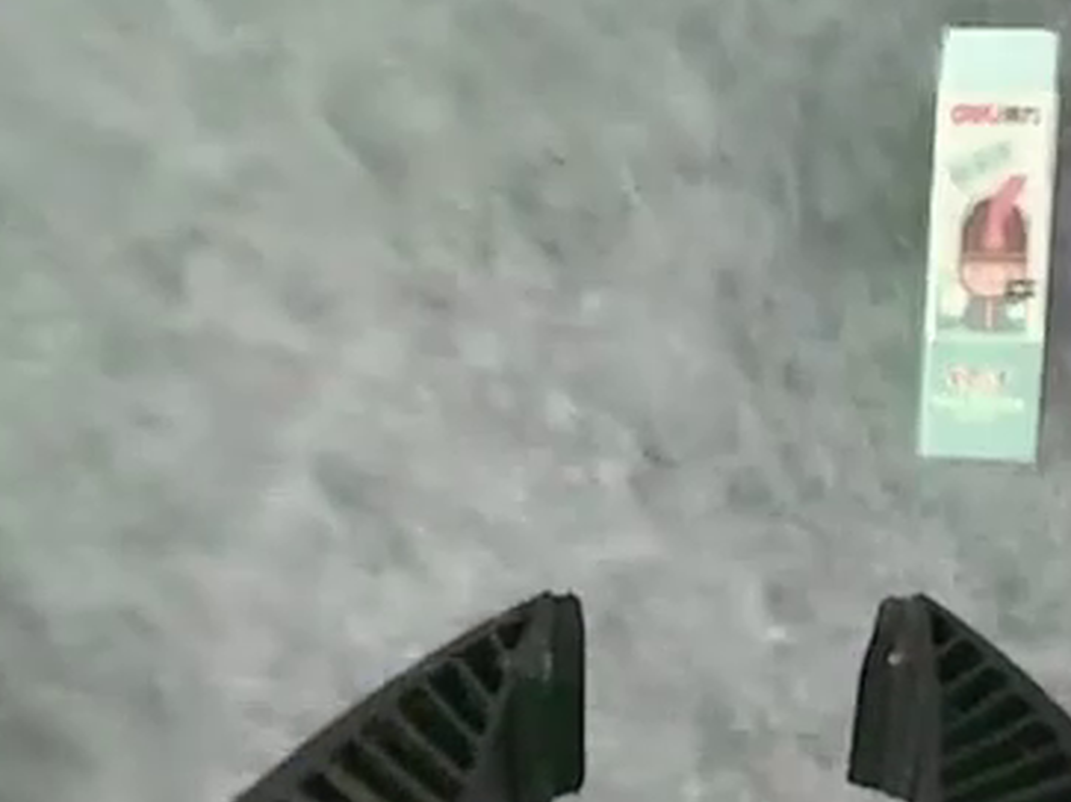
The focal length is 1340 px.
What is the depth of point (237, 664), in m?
0.217
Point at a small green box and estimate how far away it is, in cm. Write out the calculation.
Position in the image: (998, 89)
Opposite edges: (977, 457), (1003, 31)
Span in pixels = √((1003 − 977)² + (457 − 31)²) = 427 px
True span ≈ 5.8 cm
Depth = focal length × true span / span in pixels = 1340 × 5.8 / 427 = 18.2 cm
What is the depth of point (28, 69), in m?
0.210
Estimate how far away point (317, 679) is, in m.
0.216
